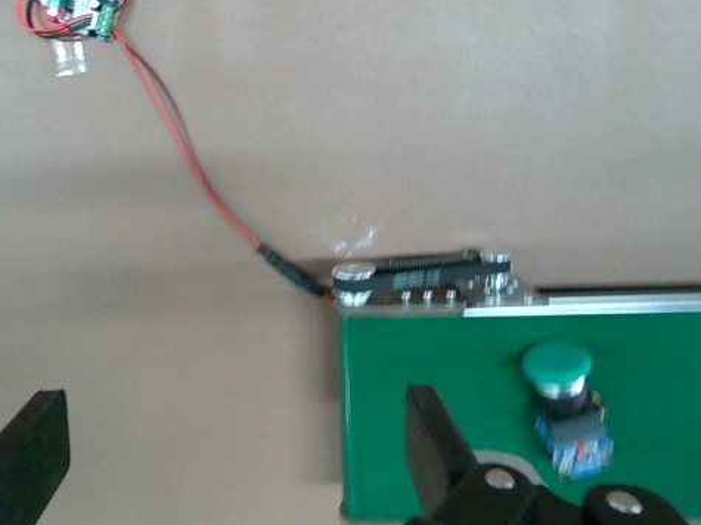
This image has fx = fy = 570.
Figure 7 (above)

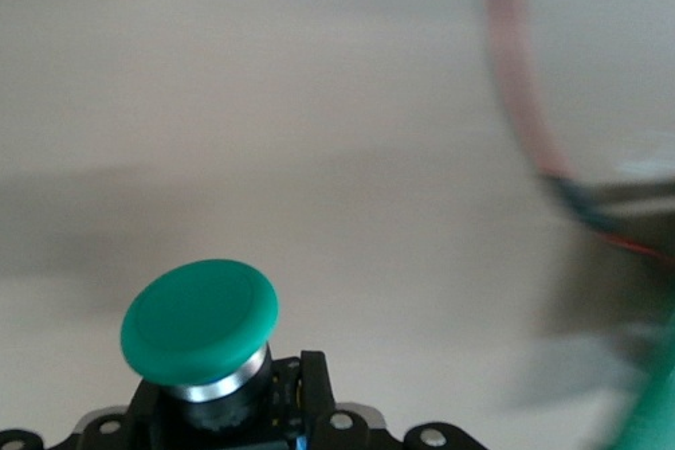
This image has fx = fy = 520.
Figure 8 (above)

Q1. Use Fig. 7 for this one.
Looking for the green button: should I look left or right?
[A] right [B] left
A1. A

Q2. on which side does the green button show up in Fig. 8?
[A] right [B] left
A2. B

